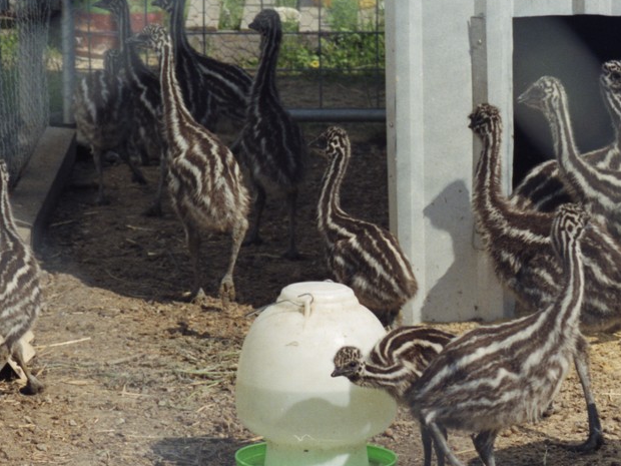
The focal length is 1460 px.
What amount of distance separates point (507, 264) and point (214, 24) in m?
7.31

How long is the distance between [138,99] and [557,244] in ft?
18.0

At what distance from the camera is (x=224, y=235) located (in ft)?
37.5

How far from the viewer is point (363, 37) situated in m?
13.5

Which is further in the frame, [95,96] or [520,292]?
[95,96]

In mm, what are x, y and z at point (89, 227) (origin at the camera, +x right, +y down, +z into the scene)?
(-1667, -37, 11017)

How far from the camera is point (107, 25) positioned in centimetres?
1314

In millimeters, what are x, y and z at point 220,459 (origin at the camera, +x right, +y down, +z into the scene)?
(-432, 1090, 6993)

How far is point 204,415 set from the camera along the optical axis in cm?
758

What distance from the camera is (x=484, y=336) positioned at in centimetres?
608

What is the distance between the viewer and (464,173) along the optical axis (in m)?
8.77

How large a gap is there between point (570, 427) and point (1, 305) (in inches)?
117

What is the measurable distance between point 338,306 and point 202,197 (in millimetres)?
2870

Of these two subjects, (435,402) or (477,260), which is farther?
(477,260)

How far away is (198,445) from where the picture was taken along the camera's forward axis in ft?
23.5

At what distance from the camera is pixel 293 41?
13838mm

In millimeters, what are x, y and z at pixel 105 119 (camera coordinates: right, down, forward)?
(-1596, -881, 11395)

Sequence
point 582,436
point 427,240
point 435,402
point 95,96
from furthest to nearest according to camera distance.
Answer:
point 95,96 > point 427,240 > point 582,436 > point 435,402

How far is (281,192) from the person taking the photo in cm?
1023

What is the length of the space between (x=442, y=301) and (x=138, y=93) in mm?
3605

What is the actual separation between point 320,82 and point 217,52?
1441mm

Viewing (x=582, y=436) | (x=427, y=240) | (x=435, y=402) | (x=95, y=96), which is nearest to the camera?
(x=435, y=402)

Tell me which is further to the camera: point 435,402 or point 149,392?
point 149,392
